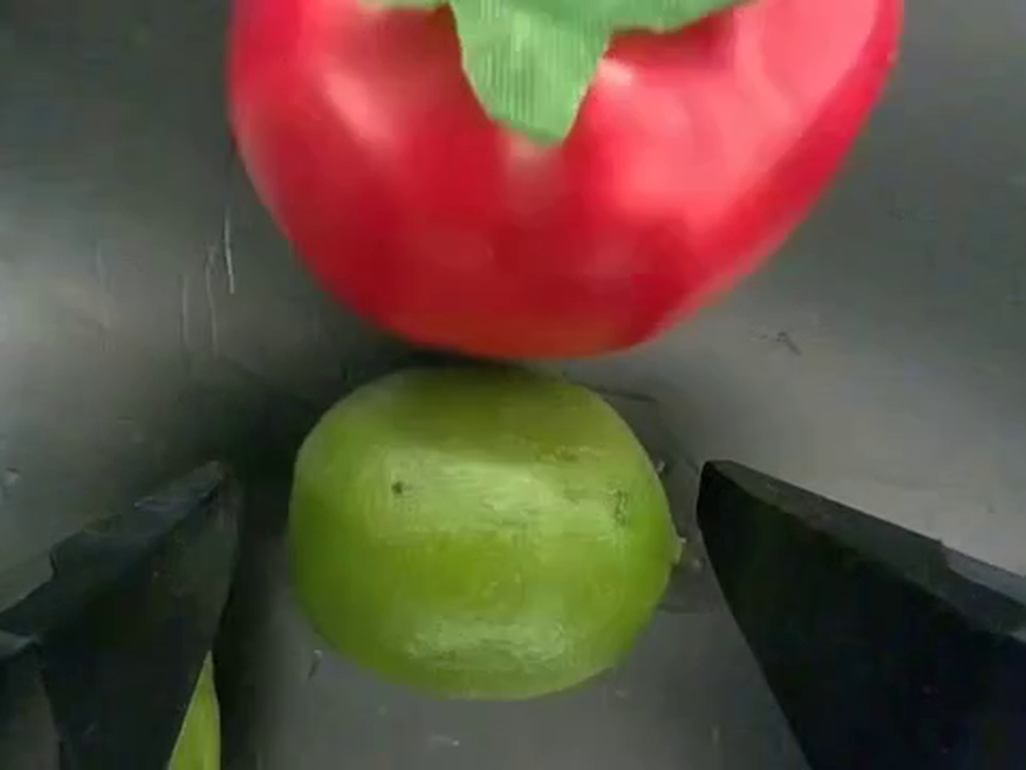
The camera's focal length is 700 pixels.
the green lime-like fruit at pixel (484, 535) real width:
2.1 in.
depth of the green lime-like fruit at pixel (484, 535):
3.4 in.
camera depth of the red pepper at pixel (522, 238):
2.5 in.
